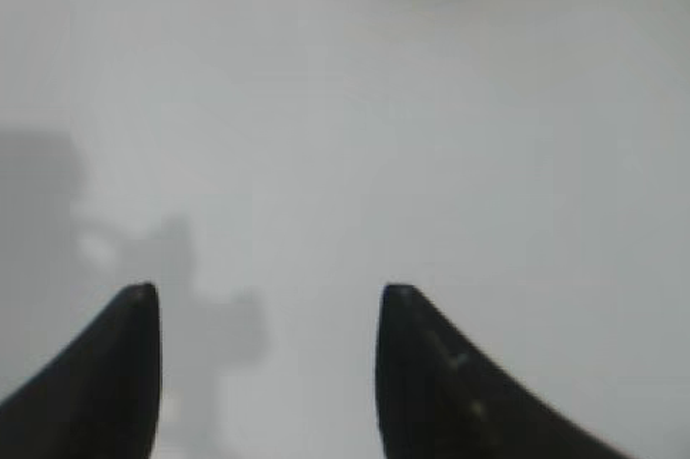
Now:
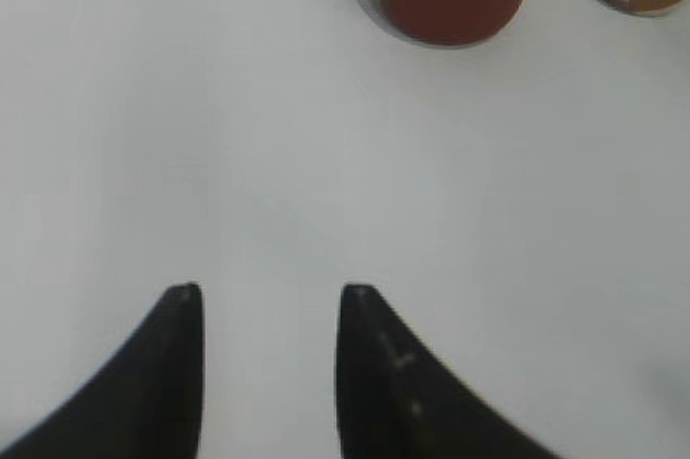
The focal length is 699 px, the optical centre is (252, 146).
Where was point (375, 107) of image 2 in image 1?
[312, 91]
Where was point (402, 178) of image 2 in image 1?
[338, 208]
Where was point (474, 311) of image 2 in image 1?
hidden
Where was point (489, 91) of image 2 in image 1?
[460, 71]
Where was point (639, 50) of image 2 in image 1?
[653, 10]
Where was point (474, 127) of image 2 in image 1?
[435, 128]
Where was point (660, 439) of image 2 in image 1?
out of view
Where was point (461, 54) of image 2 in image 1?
[430, 7]
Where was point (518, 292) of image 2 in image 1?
hidden
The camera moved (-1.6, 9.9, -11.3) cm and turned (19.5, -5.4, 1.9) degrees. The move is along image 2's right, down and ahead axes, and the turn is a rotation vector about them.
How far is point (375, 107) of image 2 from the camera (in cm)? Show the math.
In image 1: (312, 91)
Lens distortion: small
Without the rotation = (312, 91) rotated by (-19.5, 5.4, -1.9) degrees = (385, 331)
Parallax in y = 331 − 107 = 224 px
Pixels from centre = 331 − 146 = 185 px
Depth = (focal length × move down − pixels from centre × move ahead) ÷ parallax = (699 × 9.9 − 185 × (-11.3)) ÷ 224 = (6920.1 − (-2090.5)) ÷ 224 = 9010.6 ÷ 224 = 40.2 cm
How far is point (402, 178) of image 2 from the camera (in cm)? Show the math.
In image 1: (338, 208)
Lens distortion: small
Without the rotation = (338, 208) rotated by (-19.5, 5.4, -1.9) degrees = (425, 465)
Parallax in y = 465 − 178 = 287 px
Pixels from centre = 465 − 146 = 319 px
Depth = (focal length × move down − pixels from centre × move ahead) ÷ parallax = (699 × 9.9 − 319 × (-11.3)) ÷ 287 = (6920.1 − (-3604.7)) ÷ 287 = 10524.8 ÷ 287 = 36.7 cm
